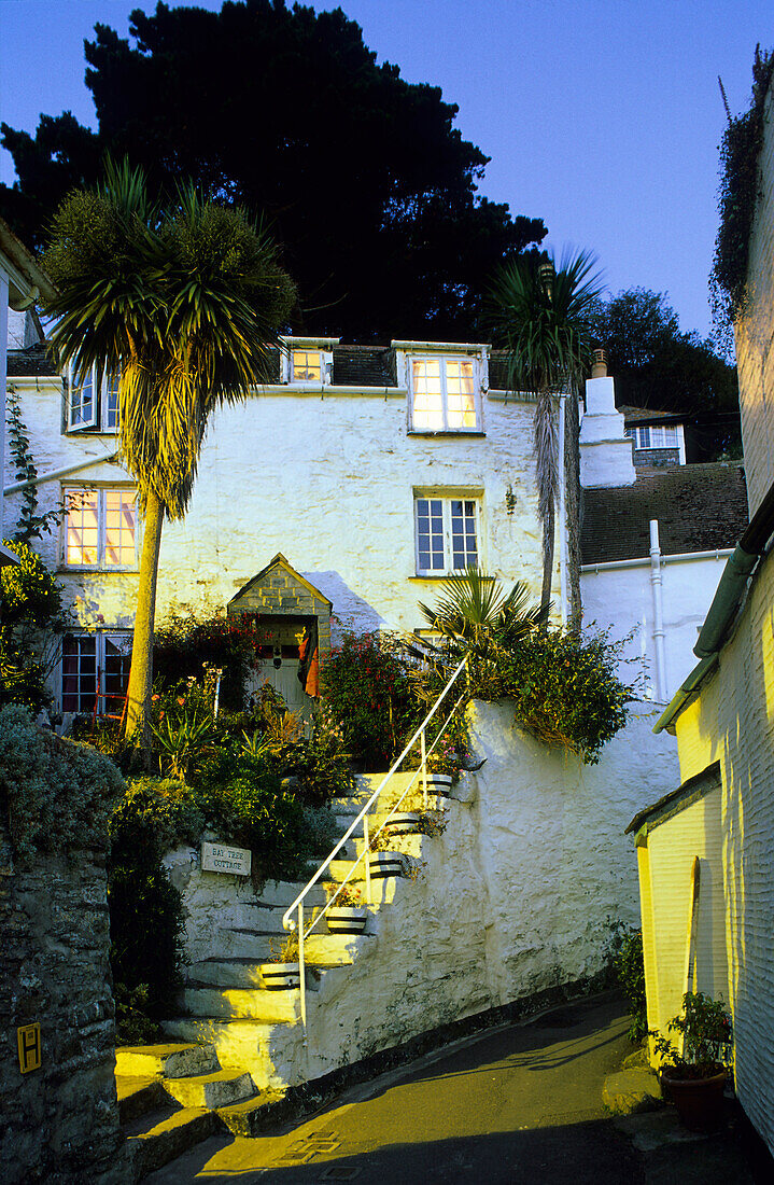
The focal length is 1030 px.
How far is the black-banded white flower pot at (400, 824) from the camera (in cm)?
1065.6
